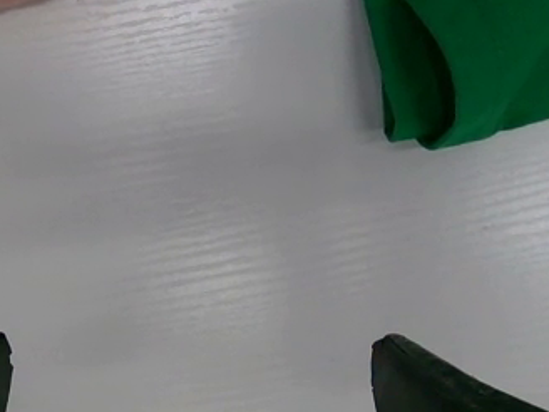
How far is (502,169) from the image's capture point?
238mm

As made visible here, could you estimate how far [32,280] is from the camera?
0.247 m

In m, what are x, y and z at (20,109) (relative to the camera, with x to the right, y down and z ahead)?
(-0.091, -0.034, 0.230)

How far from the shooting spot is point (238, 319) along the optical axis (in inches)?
9.88

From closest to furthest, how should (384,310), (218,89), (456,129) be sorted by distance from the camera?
1. (456,129)
2. (218,89)
3. (384,310)

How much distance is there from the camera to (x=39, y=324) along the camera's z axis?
9.89 inches

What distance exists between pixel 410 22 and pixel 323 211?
0.069 meters

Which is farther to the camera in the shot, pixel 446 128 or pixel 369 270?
pixel 369 270

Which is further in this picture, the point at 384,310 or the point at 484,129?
the point at 384,310

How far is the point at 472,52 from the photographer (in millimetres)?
196

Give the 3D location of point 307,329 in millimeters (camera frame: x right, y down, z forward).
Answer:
(12, 48, 252)

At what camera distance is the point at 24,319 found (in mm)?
250

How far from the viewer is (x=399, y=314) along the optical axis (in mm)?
251

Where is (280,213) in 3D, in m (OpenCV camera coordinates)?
(0.002, 0.003, 0.241)

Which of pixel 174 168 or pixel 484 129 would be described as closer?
pixel 484 129

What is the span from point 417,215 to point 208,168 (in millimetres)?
77

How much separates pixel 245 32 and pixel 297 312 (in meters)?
0.103

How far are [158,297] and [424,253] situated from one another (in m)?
0.101

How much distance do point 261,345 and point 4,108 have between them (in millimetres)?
130

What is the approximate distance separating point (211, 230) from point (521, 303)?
119 millimetres

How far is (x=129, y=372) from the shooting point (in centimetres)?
25.7

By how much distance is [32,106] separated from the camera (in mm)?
230

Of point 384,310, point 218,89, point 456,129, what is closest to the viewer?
point 456,129
